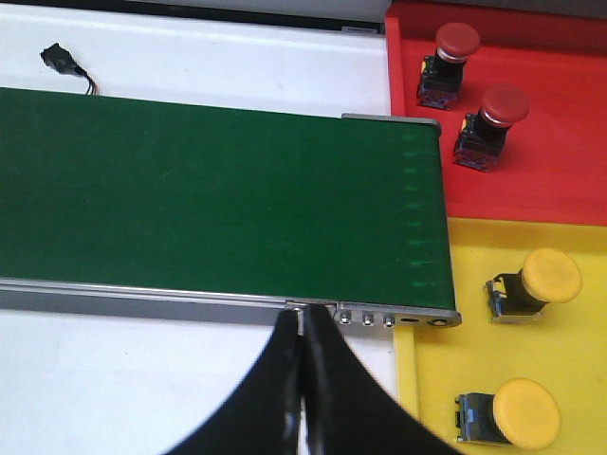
### Which side of the yellow tray at (557, 351) is the red button at (458, 38) on in the image, left or right? Answer in JSON.
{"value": "left"}

### Is the red button at (458, 38) wider than 7 cm in width? Answer in JSON.
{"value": false}

### Judging by the image, which way, down or up, should the red button at (458, 38) go to reach the yellow tray at (557, 351)? Answer in JSON.
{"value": "down"}

